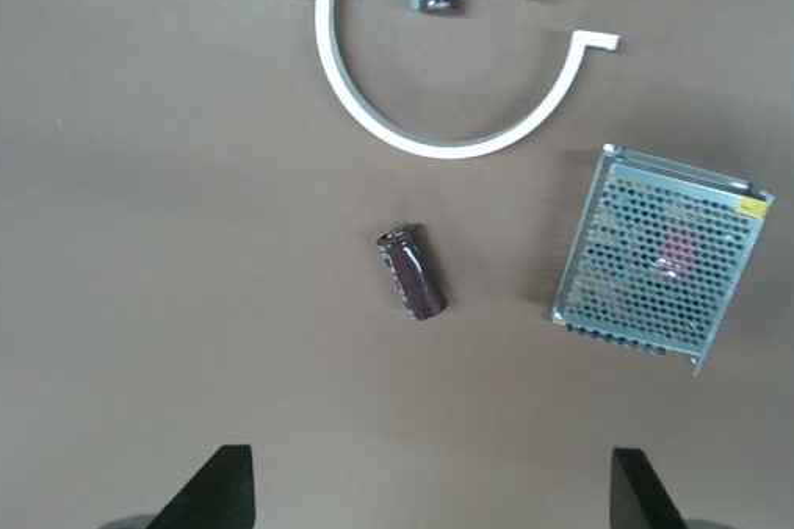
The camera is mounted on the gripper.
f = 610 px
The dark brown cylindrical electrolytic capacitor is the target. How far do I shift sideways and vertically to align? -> 2.1 centimetres left / 0.6 centimetres up
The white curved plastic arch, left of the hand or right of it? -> Right
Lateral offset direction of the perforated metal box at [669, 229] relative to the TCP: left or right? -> Right
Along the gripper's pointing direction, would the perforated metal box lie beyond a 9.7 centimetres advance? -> Yes
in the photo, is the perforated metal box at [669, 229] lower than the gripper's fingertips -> No
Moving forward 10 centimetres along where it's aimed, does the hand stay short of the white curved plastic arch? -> Yes
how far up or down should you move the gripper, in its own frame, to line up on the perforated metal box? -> 5.7 centimetres up
